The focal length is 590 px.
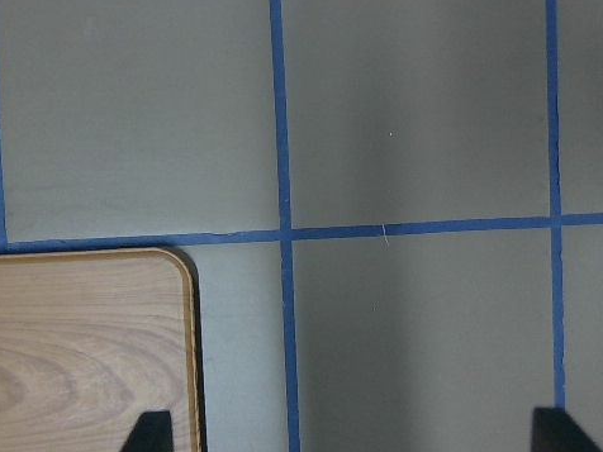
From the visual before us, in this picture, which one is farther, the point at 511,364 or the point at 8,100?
the point at 511,364

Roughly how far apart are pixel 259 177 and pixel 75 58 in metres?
0.18

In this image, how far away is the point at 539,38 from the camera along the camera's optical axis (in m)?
0.51

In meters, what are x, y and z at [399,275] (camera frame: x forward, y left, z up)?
(0.518, -0.086, -0.043)

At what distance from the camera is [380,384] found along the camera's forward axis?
1.712 ft

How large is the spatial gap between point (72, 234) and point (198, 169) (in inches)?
4.74

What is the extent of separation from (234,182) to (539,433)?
1.282 ft

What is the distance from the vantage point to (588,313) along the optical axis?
528mm

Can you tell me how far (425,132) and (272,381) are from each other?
10.06 inches

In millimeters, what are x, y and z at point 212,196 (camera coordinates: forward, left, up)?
(506, 77, 25)

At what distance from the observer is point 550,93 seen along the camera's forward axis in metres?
0.52

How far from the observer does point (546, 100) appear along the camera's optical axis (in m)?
0.52

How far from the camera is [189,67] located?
50.0cm

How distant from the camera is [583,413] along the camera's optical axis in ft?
1.75

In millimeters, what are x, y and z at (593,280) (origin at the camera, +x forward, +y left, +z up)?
(527, -262, -49)

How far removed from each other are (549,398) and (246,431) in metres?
0.27

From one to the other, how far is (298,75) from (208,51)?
80 mm

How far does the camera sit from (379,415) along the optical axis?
523 mm

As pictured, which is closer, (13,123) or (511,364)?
(13,123)

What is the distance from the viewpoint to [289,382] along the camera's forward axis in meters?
0.52
